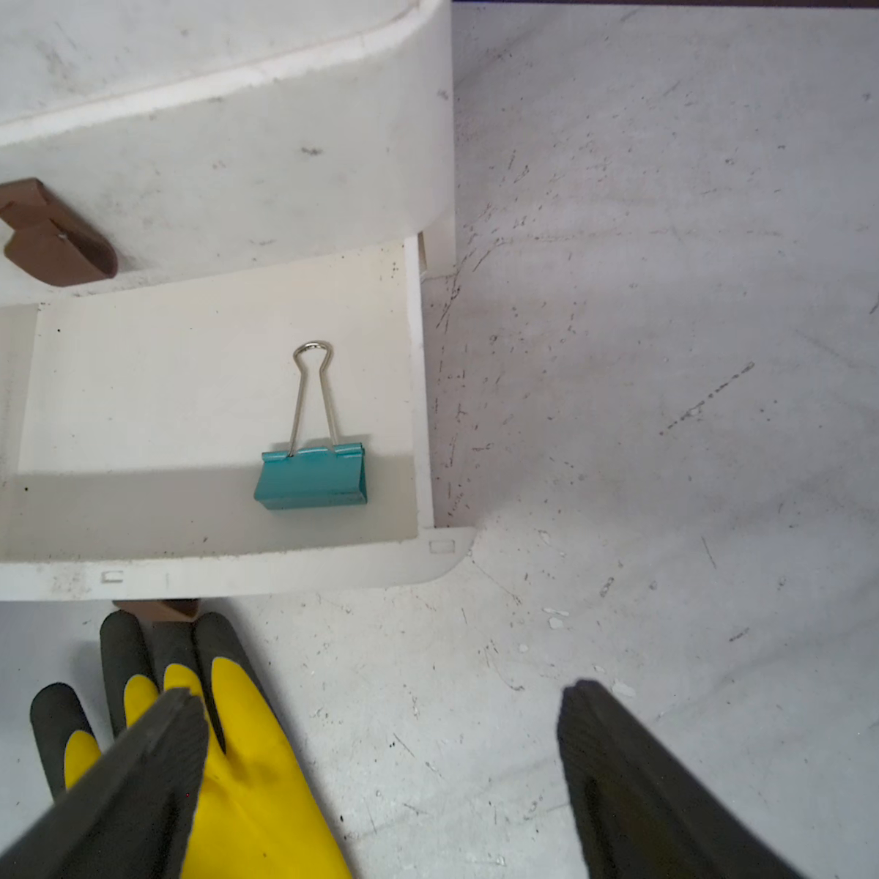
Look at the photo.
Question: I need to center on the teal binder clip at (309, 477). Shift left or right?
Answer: left

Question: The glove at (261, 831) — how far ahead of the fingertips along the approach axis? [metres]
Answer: 0.056

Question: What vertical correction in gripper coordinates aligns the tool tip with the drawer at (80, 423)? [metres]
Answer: down by 0.036

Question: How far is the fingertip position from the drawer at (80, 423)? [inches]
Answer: 10.1

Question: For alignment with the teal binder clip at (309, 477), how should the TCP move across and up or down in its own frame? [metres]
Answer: left by 0.034, down by 0.039

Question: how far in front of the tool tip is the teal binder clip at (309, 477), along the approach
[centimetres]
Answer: 14.1

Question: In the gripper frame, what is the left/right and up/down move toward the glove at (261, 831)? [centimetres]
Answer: left by 5.1, down by 15.5

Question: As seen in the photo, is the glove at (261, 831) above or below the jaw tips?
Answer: below

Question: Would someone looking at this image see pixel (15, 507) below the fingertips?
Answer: no

